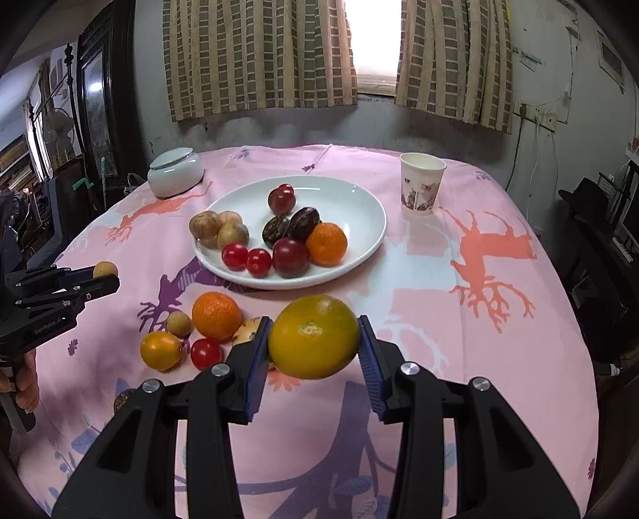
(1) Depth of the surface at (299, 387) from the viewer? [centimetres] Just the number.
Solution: 18.0
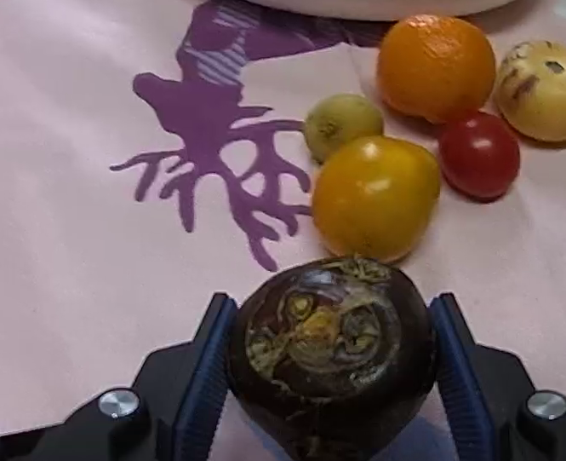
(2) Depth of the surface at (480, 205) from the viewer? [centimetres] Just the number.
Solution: 17.6
